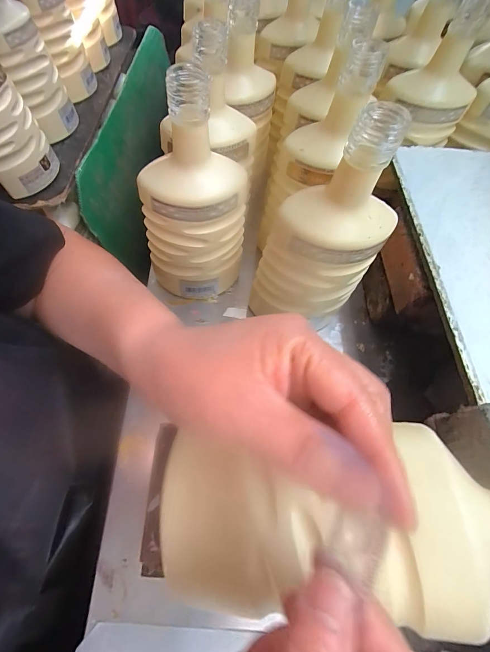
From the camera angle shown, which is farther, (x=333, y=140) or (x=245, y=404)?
(x=333, y=140)

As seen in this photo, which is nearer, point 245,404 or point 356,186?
point 245,404

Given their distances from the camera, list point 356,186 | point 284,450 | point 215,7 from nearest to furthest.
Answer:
point 284,450 → point 356,186 → point 215,7

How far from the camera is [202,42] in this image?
0.227m

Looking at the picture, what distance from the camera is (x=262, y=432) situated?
0.138 metres

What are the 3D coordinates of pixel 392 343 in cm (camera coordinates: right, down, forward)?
(17.3, 1.4, 41.0)

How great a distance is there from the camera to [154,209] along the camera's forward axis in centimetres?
26.8

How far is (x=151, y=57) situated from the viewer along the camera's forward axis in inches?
22.50

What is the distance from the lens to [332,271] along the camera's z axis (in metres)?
0.281

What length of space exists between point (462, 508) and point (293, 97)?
37.9cm

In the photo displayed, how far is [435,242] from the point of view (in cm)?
32.4

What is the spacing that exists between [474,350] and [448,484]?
118 millimetres

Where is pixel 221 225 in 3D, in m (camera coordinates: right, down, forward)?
(-0.023, -0.098, 0.288)

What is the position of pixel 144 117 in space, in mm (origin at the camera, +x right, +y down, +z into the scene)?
(-215, -446, 593)

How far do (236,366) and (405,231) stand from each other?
0.290m

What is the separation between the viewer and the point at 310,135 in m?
0.286

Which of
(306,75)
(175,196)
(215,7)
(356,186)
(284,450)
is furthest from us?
(306,75)

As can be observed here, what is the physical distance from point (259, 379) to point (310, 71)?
401 mm

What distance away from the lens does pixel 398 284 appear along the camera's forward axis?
1.144 feet

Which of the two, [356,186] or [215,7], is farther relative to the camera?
[215,7]

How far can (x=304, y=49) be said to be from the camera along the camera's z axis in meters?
0.352

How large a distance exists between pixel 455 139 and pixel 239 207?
1.042 ft

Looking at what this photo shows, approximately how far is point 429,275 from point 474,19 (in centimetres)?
25.8
